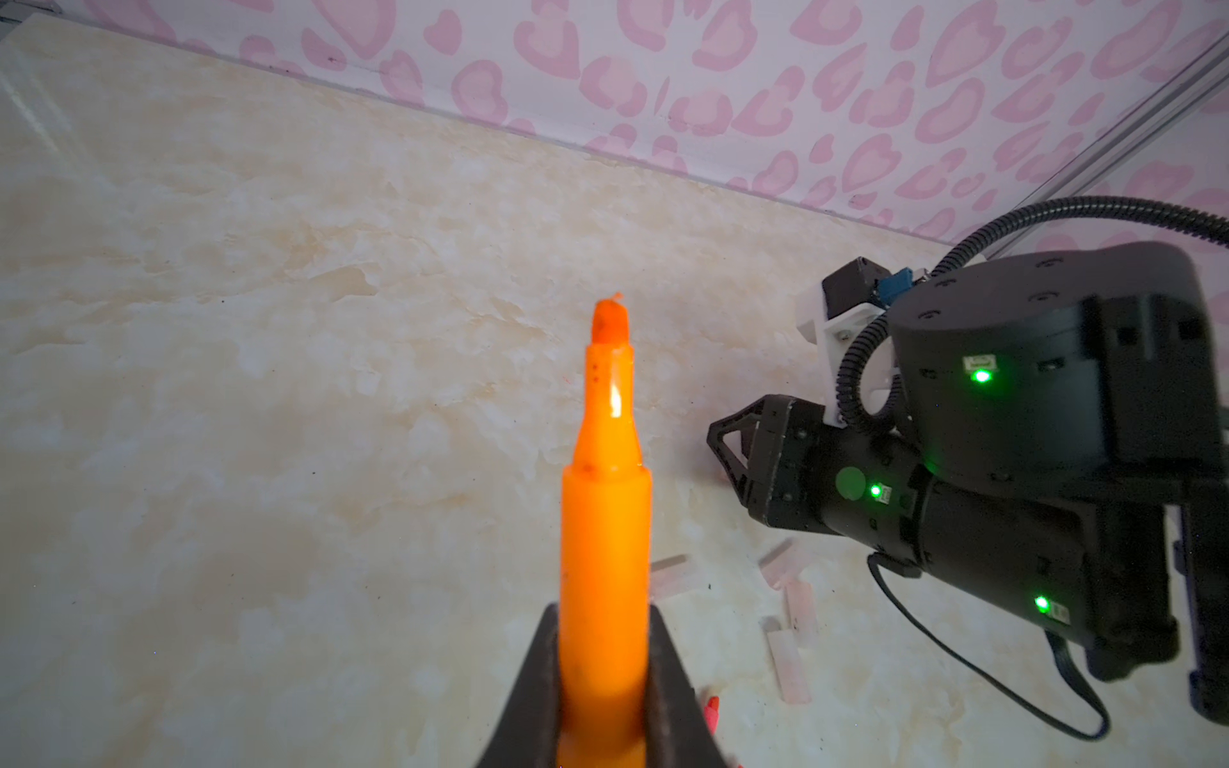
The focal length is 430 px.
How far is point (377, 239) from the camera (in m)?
0.335
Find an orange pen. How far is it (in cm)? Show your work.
Location: (608, 484)
Edges: (562, 530), (649, 532)
Apparent size = √((649 - 562)² + (532 - 530)²) = 87 px
True size ≈ 1.4 cm
Distance from the camera = focal length × true size / apparent size = 430 × 1.4 / 87 = 6.9 cm
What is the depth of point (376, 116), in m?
0.405
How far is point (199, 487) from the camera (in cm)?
22.3
